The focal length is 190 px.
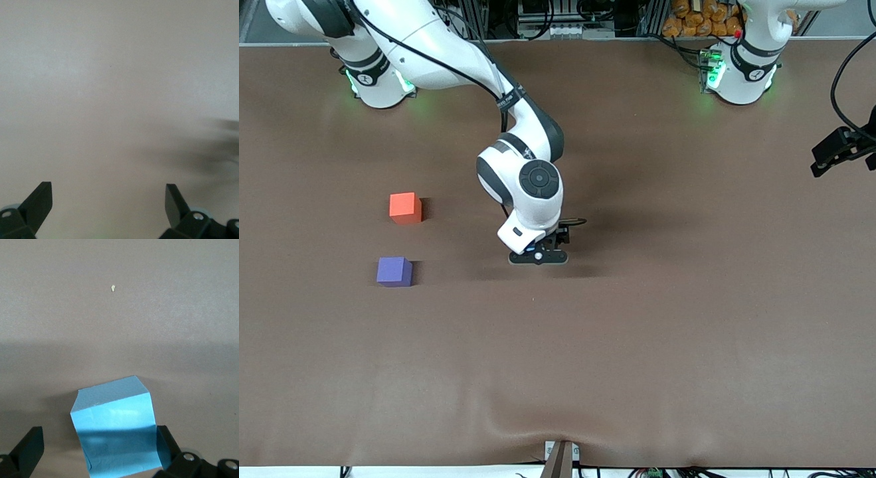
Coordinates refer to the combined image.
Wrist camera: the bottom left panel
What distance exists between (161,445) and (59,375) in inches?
4.38

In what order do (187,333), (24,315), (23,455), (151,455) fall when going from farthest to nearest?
(187,333), (24,315), (151,455), (23,455)

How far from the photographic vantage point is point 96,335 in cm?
18.6

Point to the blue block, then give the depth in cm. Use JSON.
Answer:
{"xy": [115, 431], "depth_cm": 14.0}

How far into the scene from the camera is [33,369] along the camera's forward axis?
7.20 inches

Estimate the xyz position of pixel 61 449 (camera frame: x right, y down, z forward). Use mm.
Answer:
(-61, 95, 196)

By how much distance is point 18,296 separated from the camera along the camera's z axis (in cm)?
17.3

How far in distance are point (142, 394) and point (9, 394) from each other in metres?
0.132

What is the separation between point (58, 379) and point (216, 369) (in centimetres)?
16.4

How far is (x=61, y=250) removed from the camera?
172mm

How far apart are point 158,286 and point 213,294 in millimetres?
57

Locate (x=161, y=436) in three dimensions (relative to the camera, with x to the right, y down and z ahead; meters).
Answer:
(0.029, 0.054, 0.134)

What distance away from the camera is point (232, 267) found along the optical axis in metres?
0.193

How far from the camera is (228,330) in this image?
201 millimetres

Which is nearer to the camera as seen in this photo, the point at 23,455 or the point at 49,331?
the point at 23,455

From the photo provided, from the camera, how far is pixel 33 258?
171 mm

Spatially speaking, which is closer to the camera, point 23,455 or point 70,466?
point 23,455

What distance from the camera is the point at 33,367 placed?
0.599 ft
